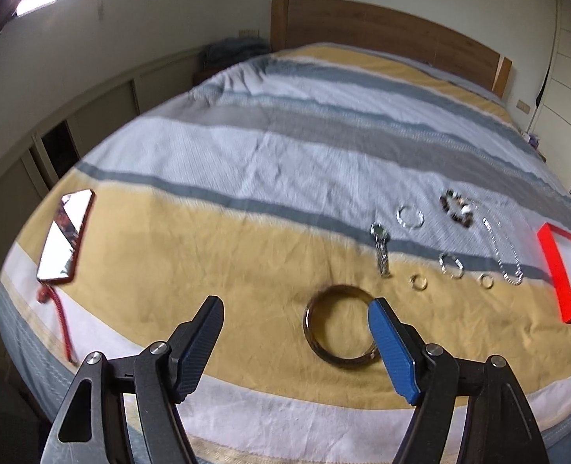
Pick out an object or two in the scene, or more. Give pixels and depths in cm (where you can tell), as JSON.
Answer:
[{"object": "beaded bracelet", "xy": [456, 210]}, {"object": "silver bracelet", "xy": [410, 216]}, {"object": "red-framed mirror", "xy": [65, 239]}, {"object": "watch", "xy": [380, 252], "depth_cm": 25.5}, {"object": "chain necklace", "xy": [504, 252]}, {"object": "dark amber bangle", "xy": [340, 325]}]

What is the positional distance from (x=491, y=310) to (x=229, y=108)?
0.625 metres

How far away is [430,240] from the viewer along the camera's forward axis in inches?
10.63

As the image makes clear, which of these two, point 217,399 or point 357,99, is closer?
point 217,399

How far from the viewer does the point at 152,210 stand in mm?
260

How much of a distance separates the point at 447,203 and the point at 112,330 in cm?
45.7

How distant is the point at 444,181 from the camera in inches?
14.05

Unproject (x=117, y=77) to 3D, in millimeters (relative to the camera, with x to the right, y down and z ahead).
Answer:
(-833, -759, 783)

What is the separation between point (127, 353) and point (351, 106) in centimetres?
68.4

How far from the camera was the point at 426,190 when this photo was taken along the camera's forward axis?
0.332 m

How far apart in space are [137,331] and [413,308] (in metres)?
0.262

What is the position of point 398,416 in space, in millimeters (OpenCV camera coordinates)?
(92, 152, 140)

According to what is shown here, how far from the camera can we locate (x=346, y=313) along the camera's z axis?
0.672 ft

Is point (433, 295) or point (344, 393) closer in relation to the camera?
point (344, 393)

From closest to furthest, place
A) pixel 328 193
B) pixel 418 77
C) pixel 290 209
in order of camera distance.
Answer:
pixel 290 209
pixel 328 193
pixel 418 77

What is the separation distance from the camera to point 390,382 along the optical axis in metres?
0.164

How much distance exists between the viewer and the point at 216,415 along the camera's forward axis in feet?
0.449

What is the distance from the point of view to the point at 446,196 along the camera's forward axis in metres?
0.327
